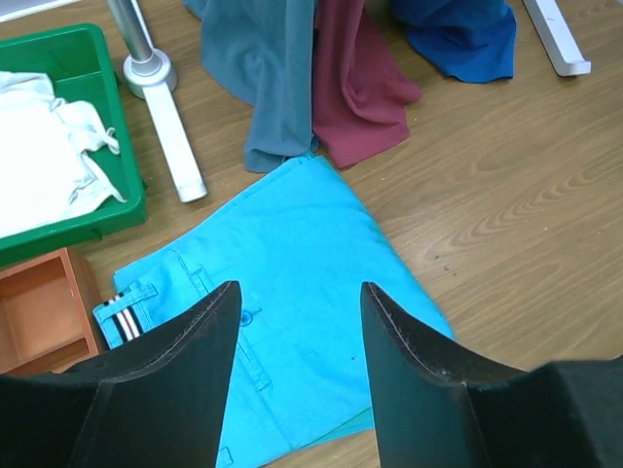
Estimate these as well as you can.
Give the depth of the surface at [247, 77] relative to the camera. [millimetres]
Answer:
512 millimetres.
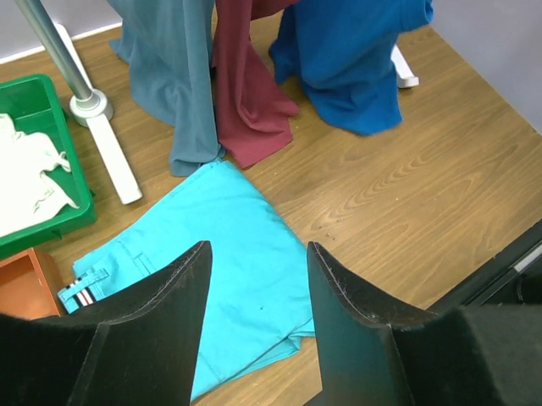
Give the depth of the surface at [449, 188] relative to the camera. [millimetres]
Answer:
557 millimetres.
